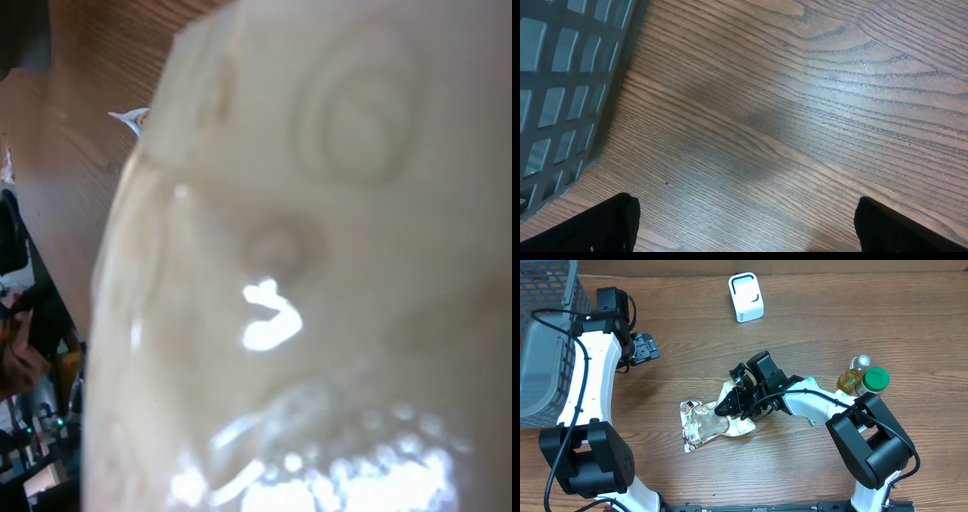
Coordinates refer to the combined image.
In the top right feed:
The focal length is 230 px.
Operator: which way in the cam pic up or down so the jaws face the basket seen at column 562, row 91
(a) up
(b) down
Robot: a
Operator: Can you see if the basket seen at column 562, row 91 is left of the fingertips?
(a) Yes
(b) No
Robot: a
Operator: how much further does the gripper need to advance to be level with the basket seen at column 562, row 91
(a) 0.036 meters
(b) 0.066 meters
Robot: b
